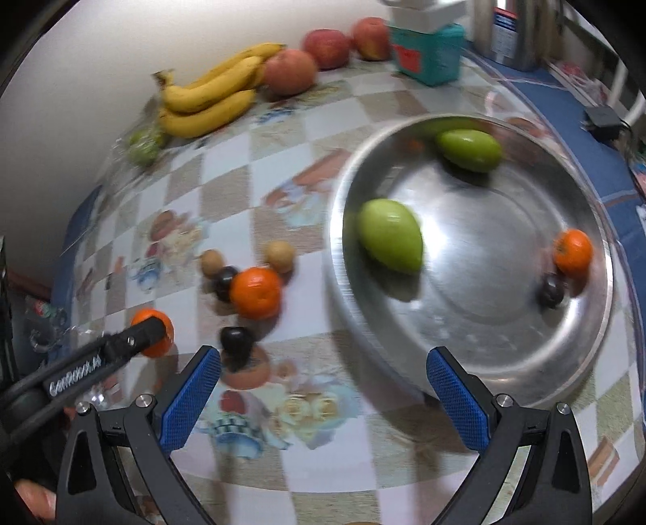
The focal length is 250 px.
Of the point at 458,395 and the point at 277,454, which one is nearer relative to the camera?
the point at 458,395

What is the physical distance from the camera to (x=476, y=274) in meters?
0.15

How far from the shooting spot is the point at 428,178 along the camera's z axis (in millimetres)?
179

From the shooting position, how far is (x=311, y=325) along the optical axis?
0.17 meters

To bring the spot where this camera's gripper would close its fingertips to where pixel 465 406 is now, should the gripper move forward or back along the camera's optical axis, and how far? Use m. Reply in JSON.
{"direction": "back", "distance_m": 0.062}

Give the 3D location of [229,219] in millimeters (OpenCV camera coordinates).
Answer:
(-88, -56, 221)

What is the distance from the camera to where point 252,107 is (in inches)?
11.07

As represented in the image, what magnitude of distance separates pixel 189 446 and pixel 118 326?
0.18m

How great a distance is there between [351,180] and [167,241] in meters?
0.21

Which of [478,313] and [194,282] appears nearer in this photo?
[478,313]

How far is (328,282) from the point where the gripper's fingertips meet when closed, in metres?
0.06

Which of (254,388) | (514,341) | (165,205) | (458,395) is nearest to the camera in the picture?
(458,395)

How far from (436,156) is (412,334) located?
5.89 inches

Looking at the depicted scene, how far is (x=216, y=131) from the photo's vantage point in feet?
0.92

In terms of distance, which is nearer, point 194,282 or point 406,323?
point 406,323

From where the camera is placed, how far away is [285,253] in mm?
170

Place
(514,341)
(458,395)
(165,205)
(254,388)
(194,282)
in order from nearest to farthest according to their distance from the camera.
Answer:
(458,395) → (514,341) → (254,388) → (194,282) → (165,205)

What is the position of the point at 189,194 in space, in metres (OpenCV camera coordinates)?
(-0.157, -0.099, 0.251)

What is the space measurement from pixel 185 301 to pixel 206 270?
0.05 m

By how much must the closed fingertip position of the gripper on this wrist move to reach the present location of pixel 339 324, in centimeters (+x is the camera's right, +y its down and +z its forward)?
(1.1, -0.4, 3.8)

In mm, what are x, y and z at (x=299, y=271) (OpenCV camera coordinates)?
(-17, -4, 186)

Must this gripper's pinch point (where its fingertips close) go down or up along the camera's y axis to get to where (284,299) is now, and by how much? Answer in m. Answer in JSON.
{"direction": "up", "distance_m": 0.021}

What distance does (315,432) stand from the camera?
0.15 m

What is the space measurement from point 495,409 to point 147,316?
21.3cm

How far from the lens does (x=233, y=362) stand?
0.18 meters

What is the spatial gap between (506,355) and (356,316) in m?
0.11

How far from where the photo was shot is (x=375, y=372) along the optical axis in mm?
151
